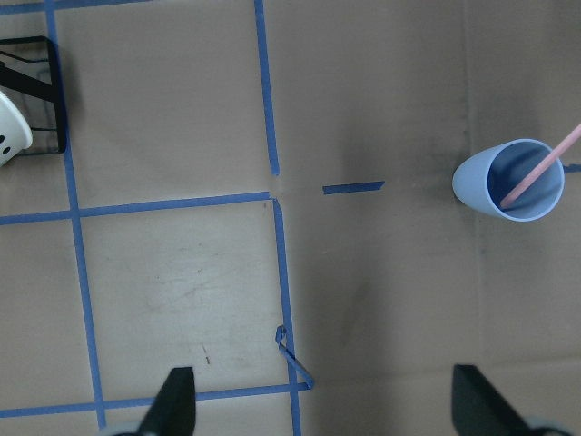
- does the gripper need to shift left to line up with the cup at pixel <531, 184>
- nope
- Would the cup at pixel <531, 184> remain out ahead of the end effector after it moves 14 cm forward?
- yep
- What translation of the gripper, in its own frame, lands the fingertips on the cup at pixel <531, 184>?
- 23.6 cm to the right, then 6.4 cm up, then 28.4 cm forward
